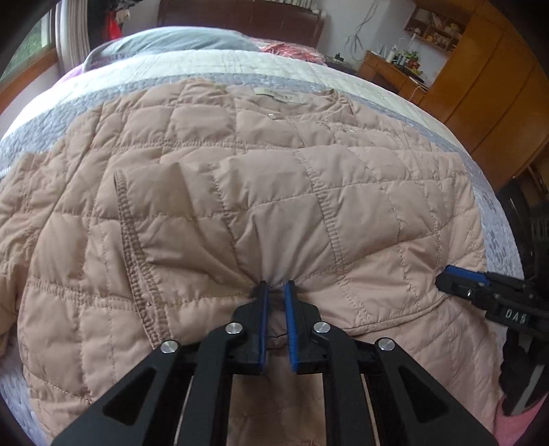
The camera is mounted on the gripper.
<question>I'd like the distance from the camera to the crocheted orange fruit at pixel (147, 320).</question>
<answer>No crocheted orange fruit in view, so I can't say.</answer>
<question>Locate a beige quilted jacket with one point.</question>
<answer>(260, 192)</answer>
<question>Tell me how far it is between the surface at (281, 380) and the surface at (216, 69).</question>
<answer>approx. 39.6 centimeters</answer>
